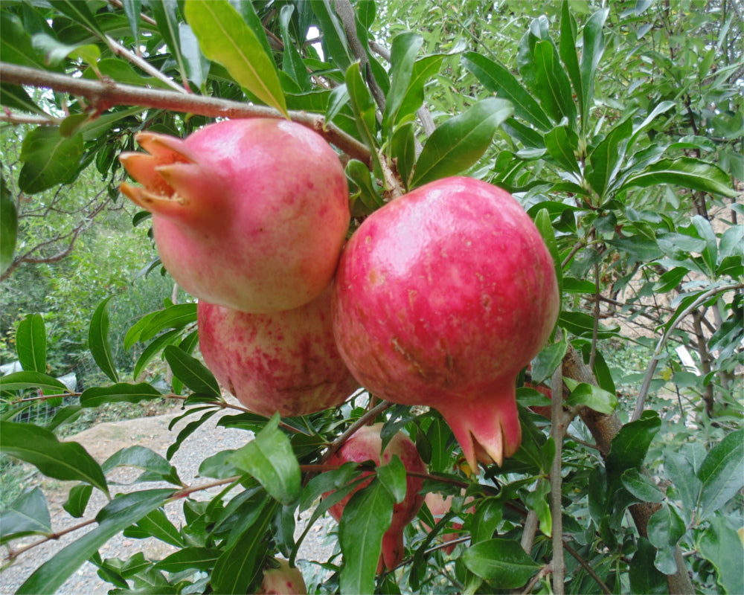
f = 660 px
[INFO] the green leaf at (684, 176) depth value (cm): 36.5
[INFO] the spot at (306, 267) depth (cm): 26.0
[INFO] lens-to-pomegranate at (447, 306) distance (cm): 23.9
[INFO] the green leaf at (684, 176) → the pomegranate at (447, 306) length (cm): 20.4
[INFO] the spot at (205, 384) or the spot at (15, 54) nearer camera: spot at (15, 54)
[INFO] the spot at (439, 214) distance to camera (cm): 24.9
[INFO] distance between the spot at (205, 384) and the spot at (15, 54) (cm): 19.8
